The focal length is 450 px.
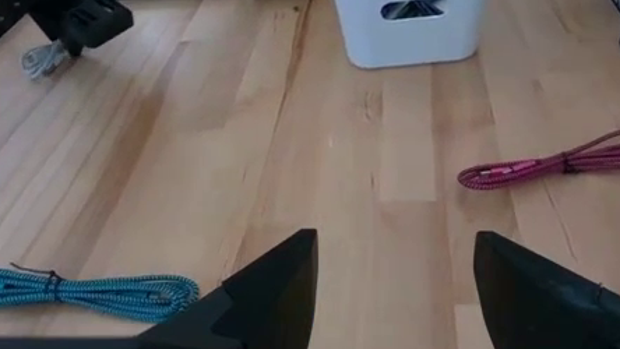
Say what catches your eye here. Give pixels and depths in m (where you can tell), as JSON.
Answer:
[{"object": "white bin", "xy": [408, 34], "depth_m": 0.403}, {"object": "maroon cable", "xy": [562, 164]}, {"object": "teal cable", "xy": [67, 291]}, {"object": "grey cable", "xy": [42, 60]}]

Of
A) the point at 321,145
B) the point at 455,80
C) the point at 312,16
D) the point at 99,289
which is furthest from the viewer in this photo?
the point at 312,16

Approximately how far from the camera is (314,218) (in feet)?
1.054

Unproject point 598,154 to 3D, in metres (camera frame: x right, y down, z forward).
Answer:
(0.208, -0.015, 0.303)

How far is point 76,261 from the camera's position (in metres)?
0.333

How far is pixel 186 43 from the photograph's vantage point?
525 mm

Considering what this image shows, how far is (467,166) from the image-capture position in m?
0.328

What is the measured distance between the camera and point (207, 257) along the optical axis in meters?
0.315

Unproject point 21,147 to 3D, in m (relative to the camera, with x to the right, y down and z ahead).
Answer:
(-0.260, -0.025, 0.442)

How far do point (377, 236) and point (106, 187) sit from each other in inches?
8.83

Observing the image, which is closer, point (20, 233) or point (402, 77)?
point (20, 233)

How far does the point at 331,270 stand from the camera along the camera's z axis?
29.0cm

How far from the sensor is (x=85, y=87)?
49.5cm

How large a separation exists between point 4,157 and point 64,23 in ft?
0.496

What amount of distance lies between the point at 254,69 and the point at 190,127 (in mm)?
96

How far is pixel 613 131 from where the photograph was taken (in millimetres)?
318

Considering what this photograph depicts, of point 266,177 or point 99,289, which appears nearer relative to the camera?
point 99,289

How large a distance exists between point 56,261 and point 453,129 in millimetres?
310
